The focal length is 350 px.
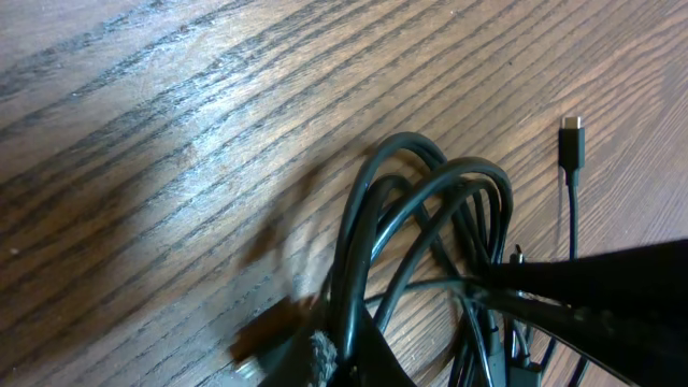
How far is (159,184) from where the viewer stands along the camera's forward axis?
0.310ft

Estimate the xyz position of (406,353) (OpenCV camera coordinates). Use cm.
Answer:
(2.8, 7.1, 15.6)

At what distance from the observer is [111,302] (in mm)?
91

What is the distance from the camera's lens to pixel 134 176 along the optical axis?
0.299 ft

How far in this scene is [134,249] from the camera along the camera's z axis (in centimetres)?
9.3

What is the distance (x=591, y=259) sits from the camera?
0.116 metres

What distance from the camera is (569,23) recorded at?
19.9 cm

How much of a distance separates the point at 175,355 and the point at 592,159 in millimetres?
264

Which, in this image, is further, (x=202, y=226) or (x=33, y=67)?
(x=202, y=226)

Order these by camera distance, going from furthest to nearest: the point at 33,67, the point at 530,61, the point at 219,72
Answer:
the point at 530,61 > the point at 219,72 > the point at 33,67

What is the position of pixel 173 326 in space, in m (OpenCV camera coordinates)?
(-0.050, 0.038, 0.101)

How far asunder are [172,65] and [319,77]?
0.148ft

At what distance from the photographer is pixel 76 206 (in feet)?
0.279

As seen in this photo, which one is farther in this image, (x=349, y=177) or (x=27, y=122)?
(x=349, y=177)

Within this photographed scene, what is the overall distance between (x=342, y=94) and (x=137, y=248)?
0.080 m

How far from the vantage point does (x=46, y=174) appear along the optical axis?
81 millimetres

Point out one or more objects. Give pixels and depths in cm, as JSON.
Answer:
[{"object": "dark bar", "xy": [613, 285], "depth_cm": 10.8}]

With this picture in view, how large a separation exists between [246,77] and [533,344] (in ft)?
0.737
